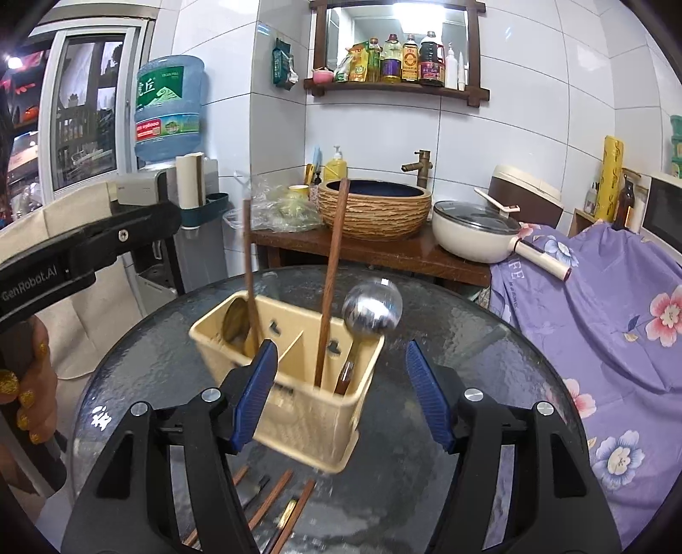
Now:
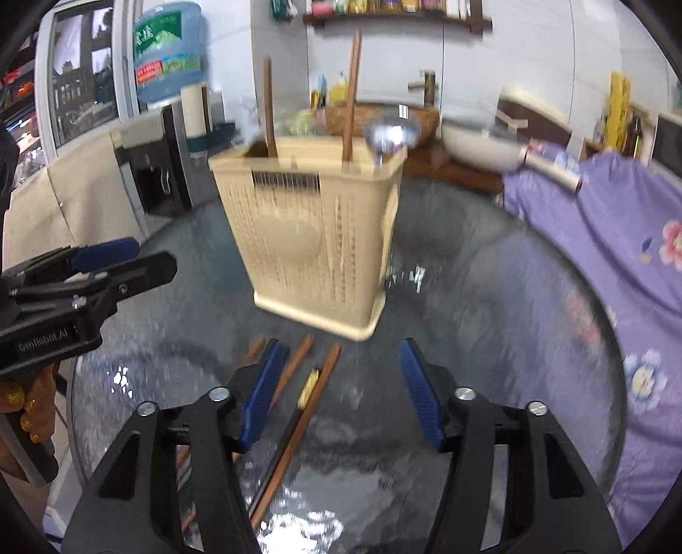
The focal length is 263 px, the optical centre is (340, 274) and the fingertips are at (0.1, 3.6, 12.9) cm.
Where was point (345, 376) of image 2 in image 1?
[318, 505]
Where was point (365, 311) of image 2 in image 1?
[338, 451]
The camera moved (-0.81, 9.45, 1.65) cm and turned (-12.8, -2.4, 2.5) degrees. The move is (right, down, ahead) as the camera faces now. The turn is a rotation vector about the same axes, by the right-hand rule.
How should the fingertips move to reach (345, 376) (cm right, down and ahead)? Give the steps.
Match in image 1: (318, 505)
Lens distortion: too large to triangulate
Depth ≈ 21.3 cm
Right of the camera ≈ 0.4 cm
Down from the camera ≈ 8.7 cm
Offset = (right, down, depth) - fingertips = (0.4, 8.7, 21.3) - (0.1, 3.6, 12.9) = (0.3, 5.1, 8.4) cm
Between the fingers? no
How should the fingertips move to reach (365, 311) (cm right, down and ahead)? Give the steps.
Match in image 1: (338, 451)
Lens distortion: too large to triangulate
Depth ≈ 22.2 cm
Right of the camera = (x - centre x) × depth / focal length = (365 - 340) × 22.2 / 263 = 2.1 cm
Down from the camera = (y - centre y) × depth / focal length = (311 - 274) × 22.2 / 263 = 3.1 cm
Offset = (right, down, depth) - fingertips = (2.1, 3.1, 22.2) - (0.1, 3.6, 12.9) = (2.0, -0.5, 9.3) cm
Between the fingers? no
